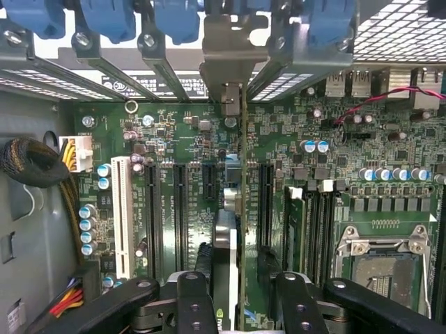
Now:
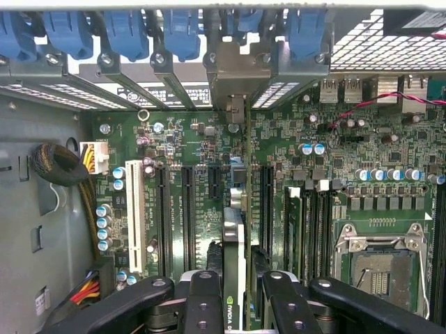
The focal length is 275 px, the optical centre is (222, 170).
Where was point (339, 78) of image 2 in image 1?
[347, 70]
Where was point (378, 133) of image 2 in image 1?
[385, 130]
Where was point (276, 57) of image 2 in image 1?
[290, 42]
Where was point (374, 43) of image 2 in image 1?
[397, 30]
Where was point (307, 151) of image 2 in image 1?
[310, 148]
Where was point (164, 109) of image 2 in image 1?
[155, 100]
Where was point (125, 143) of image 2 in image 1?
[111, 138]
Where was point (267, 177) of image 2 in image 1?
[267, 176]
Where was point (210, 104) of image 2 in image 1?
[206, 96]
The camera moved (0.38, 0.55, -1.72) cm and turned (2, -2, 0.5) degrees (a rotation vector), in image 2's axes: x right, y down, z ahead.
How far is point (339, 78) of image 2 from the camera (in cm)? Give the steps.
Match in image 1: (347, 70)
Lens distortion: small
Corrected for the turn = (347, 70) rotated by (-2, 2, -0.5) degrees = (356, 78)
Disparity in x = 356 - 339 = 17 px
Pixels from centre = 356 - 222 = 134 px
Depth = (focal length * move right - pixels from centre * move ahead) / disparity = (275 * 0.38 - 134 * (-1.72)) / 17 = (104.5 - (-230.48)) / 17 = 334.98 / 17 = 19.7 cm
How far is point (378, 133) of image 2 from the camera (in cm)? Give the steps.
Match in image 1: (385, 130)
Lens distortion: small
Corrected for the turn = (385, 130) rotated by (-2, 2, -0.5) degrees = (397, 138)
Disparity in x = 397 - 378 = 19 px
Pixels from centre = 397 - 222 = 175 px
Depth = (focal length * move right - pixels from centre * move ahead) / disparity = (275 * 0.38 - 175 * (-1.72)) / 19 = (104.5 - (-301)) / 19 = 405.5 / 19 = 21.3 cm
